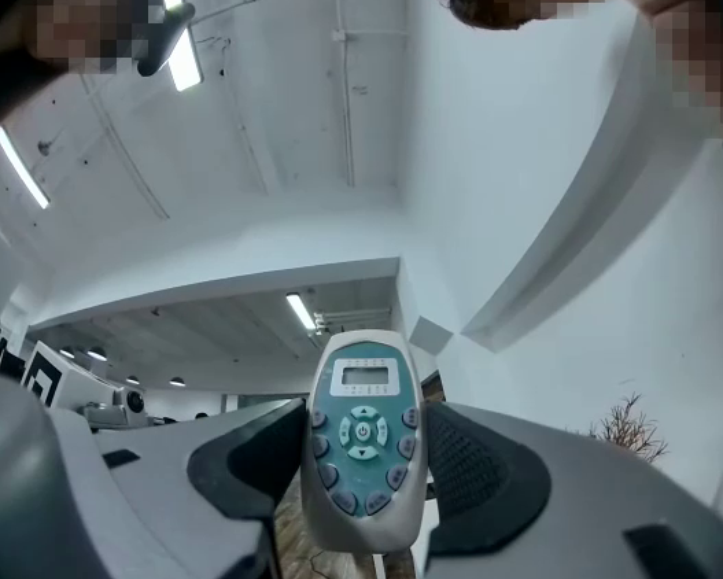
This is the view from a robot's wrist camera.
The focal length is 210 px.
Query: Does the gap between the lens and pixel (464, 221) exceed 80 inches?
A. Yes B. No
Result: B
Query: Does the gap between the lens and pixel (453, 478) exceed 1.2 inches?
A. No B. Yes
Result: B
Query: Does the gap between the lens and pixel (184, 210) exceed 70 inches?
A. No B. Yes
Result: B
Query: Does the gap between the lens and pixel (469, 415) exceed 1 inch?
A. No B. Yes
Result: B
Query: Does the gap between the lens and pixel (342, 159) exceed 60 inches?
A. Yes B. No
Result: A
